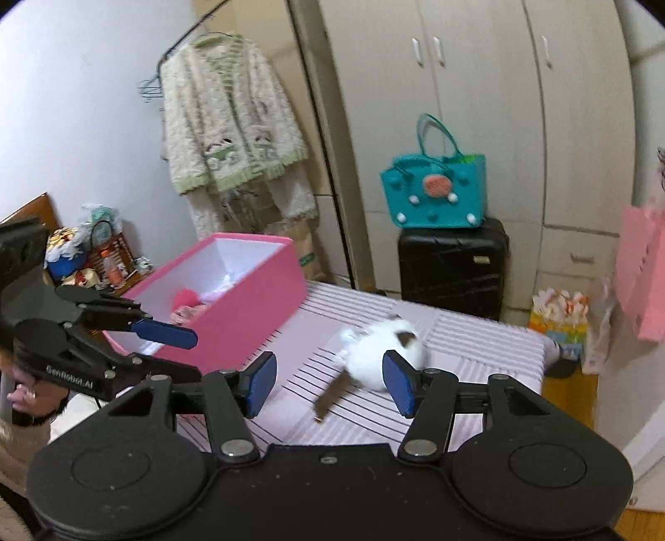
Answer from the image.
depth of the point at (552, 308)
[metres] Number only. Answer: 0.923
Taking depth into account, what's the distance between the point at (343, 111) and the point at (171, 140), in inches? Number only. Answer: 26.2
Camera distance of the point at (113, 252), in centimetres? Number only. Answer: 112.6
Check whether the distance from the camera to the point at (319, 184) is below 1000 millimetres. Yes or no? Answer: No.
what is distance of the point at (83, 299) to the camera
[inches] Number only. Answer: 8.0
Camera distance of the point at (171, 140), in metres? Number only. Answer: 0.912
